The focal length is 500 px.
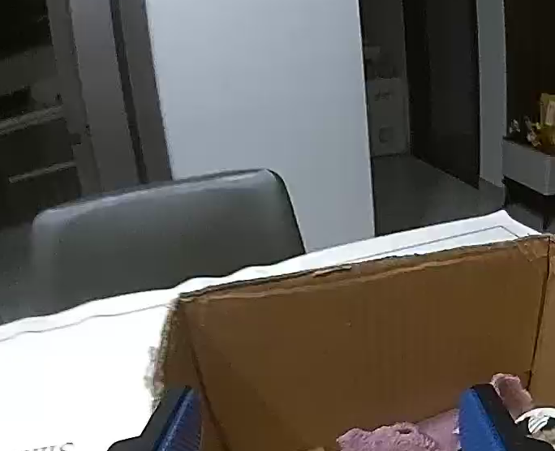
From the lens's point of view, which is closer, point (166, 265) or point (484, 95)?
point (166, 265)

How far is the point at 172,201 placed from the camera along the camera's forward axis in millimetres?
637

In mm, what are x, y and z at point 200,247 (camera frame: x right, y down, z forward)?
(-99, 28, 633)

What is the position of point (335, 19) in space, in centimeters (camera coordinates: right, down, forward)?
(15.2, -58.5, 131.9)

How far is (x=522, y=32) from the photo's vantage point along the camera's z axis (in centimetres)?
220.3

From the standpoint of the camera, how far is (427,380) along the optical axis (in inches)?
11.89

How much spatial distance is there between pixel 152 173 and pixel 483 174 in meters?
2.068

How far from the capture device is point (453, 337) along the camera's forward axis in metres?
0.292

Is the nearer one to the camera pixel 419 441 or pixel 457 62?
pixel 419 441

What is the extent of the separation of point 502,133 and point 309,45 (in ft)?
5.191

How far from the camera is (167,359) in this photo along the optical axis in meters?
0.219

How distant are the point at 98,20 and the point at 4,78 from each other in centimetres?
227.8

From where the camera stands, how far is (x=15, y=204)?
121.24 inches

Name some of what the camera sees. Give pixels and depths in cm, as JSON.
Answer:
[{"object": "open cardboard box", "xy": [417, 314], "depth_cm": 28.3}]

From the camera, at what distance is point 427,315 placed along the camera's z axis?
28.4cm

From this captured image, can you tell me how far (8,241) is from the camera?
120.70 inches

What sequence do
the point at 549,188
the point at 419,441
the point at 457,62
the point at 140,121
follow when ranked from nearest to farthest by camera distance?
the point at 419,441
the point at 140,121
the point at 549,188
the point at 457,62

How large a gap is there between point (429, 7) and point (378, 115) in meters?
0.868
